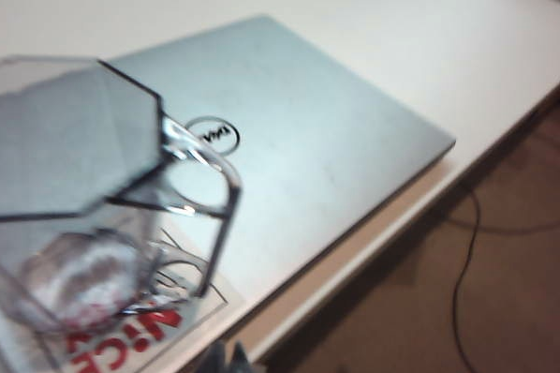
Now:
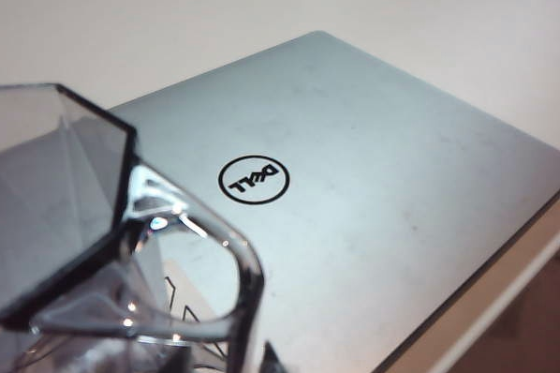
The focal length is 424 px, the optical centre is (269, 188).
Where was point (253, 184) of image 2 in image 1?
[211, 141]
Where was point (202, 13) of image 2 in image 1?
out of view
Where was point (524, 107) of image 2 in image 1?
[423, 95]
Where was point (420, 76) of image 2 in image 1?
[347, 63]
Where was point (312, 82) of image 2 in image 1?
[258, 60]
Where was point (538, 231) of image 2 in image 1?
[418, 186]
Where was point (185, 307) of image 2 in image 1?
[160, 228]
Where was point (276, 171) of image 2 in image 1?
[229, 132]
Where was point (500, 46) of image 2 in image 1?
[412, 43]
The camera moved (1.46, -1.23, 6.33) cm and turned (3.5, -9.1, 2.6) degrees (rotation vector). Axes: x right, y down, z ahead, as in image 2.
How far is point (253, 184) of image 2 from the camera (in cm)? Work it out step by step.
Match in image 1: (211, 141)
Lens distortion: small
With the camera's turn undone = (211, 141) rotated by (-3.5, 9.1, -2.6) degrees = (277, 169)
Parallax in x = 277 - 253 = 24 px
Pixels from centre = 277 - 269 = 8 px
Depth = (focal length * move right - pixels from centre * move ahead) / parallax = (424 * 1.46 - 8 * 6.33) / 24 = (619.04 - 50.64) / 24 = 568.4 / 24 = 23.7 cm
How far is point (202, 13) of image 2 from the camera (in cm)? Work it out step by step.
Match in image 1: out of view, so can't triangulate
Depth ~ 45.1 cm
